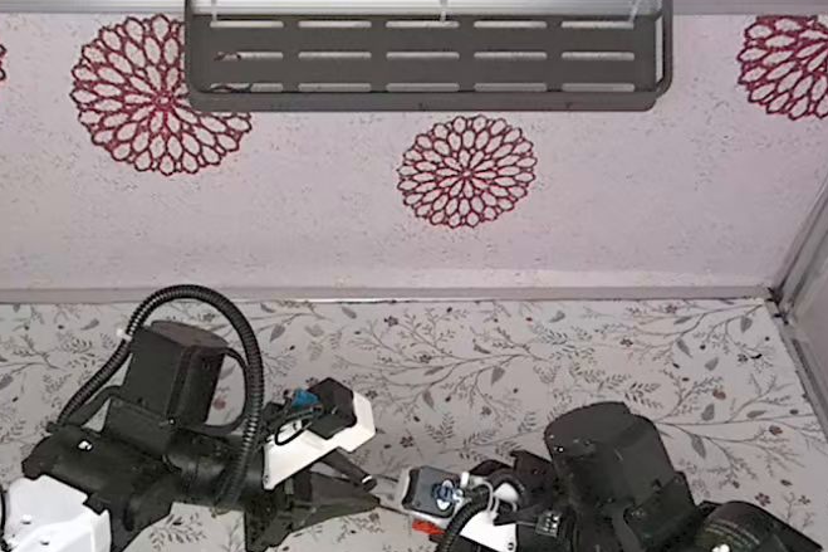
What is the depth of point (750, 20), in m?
0.996
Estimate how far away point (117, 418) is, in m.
0.636
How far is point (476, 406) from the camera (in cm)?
112.9
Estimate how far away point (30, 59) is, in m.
1.018
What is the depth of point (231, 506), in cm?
68.5
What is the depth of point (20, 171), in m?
1.126
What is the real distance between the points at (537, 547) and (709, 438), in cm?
54.5
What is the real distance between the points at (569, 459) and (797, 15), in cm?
69.2
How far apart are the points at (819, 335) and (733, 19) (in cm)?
47.2
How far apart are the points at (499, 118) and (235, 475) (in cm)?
62.4
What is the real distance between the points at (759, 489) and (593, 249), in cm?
37.7
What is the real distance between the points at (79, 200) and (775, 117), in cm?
83.4
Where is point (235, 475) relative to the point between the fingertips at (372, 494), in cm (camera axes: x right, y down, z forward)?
-10.3, -2.2, -7.3
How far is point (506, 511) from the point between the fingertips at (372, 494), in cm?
13.3
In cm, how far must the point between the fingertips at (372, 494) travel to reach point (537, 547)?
14.5
